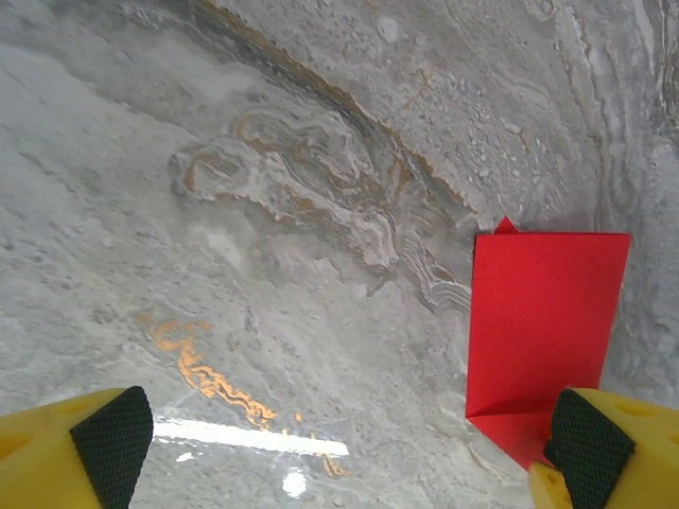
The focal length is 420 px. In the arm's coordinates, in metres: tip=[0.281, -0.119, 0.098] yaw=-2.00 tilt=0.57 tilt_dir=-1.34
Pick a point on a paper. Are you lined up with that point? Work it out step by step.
Paper: pixel (542, 318)
Going straight down, the gripper lands at: (254, 320)
Gap right in the picture ≈ 0.164 m
Gap up in the picture ≈ -0.018 m
Picture right, in the arm's axes = (cos(yaw), sin(yaw)) = (cos(-2.00), sin(-2.00)) = (-0.416, -0.909)
Picture up, in the arm's axes = (-sin(yaw), cos(yaw)) = (0.909, -0.416)
Move = gap right × picture right + gap up × picture up = 0.164 × (-0.416, -0.909) + (-0.018) × (0.909, -0.416) = (-0.085, -0.142) m
Target = tip + move = (0.281, -0.119) + (-0.085, -0.142) = (0.196, -0.261) m
Length of the move = √((-0.085)² + (-0.142)²) = 0.165 m
Lined up (within 0.02 m)? 0.165 ≥ 0.02, so no
